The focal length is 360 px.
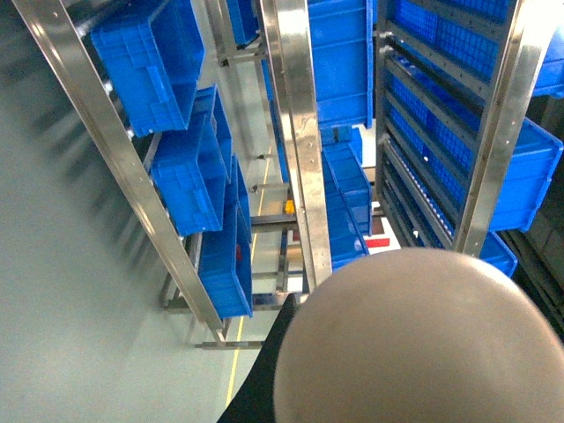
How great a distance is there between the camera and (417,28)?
1.401 m

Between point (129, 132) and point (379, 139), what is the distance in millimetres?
1354

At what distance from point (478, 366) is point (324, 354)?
3.1 cm

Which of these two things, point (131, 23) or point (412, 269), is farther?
point (131, 23)

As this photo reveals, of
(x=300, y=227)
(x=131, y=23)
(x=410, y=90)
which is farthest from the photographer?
(x=410, y=90)

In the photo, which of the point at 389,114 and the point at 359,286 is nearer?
the point at 359,286

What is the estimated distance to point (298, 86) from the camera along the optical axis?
872 mm

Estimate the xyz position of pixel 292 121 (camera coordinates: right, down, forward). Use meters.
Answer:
(0.007, -0.270, 0.934)

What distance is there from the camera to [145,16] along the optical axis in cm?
94.0

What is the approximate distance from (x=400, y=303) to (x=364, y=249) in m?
1.308

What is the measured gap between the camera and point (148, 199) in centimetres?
115.3

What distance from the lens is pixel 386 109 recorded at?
1.844 metres

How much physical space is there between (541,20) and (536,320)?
96.6cm

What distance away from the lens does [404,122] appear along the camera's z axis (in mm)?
1709

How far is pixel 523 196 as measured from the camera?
1103 millimetres

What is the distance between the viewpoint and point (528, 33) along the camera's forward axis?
78.0cm

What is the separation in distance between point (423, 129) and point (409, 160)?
11.65 inches

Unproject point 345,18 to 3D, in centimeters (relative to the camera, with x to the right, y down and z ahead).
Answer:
(12.5, -46.6, 79.5)

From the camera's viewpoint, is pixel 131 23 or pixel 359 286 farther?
pixel 131 23

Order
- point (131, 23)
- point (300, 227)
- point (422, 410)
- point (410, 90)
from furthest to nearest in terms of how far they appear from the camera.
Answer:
point (410, 90), point (300, 227), point (131, 23), point (422, 410)

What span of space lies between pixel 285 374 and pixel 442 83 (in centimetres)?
141.9

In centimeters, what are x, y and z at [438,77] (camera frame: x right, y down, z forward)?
(55.1, -54.3, 130.7)

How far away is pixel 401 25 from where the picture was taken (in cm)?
154.6
